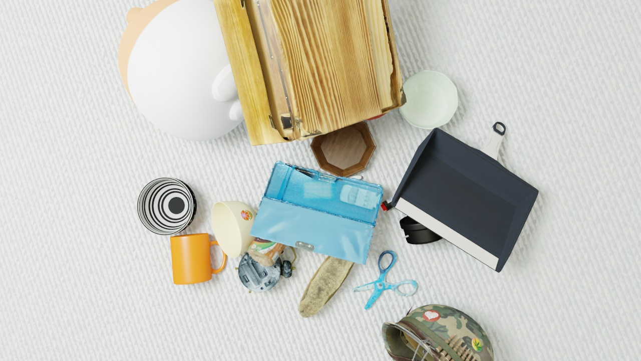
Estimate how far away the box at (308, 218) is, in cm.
89.9
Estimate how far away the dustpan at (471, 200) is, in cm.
88.1
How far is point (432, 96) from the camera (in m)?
0.89
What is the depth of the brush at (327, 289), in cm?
94.3
